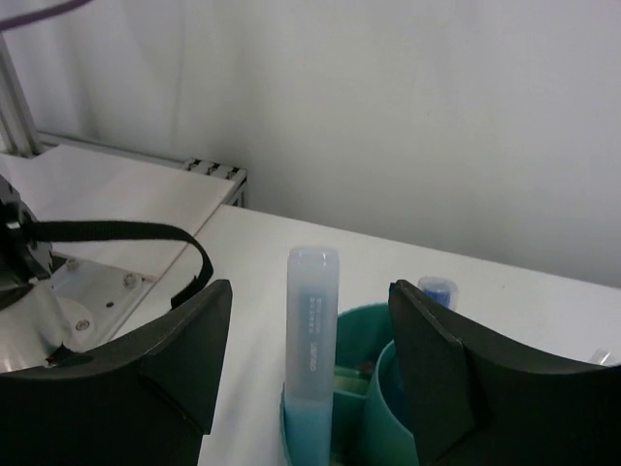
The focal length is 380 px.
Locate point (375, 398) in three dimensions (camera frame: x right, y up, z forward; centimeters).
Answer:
(2.7, -7.5, 17.8)

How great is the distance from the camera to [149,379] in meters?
0.076

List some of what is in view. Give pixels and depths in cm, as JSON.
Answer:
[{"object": "cup", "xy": [378, 417], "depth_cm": 17.7}, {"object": "blue-capped tube", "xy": [437, 289], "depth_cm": 17.8}, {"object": "pale blue marker", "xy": [312, 320], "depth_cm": 17.2}]

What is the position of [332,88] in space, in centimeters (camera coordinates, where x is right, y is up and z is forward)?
(1.9, 18.8, 48.2)

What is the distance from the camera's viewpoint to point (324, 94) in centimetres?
48.8

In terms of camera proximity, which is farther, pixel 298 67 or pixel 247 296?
pixel 298 67

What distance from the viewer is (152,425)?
7.8 cm

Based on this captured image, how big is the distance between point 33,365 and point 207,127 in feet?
1.262

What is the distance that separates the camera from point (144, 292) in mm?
354

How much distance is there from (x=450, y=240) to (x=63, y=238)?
0.475 m

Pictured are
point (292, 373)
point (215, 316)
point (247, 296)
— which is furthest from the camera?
point (247, 296)

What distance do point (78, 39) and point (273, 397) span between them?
552 millimetres

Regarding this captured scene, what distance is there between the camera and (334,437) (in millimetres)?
215

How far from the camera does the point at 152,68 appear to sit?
0.525 m

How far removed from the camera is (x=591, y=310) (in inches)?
15.85

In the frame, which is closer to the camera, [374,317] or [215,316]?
[215,316]

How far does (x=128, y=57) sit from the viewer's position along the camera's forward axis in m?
0.524

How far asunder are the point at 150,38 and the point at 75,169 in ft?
0.662
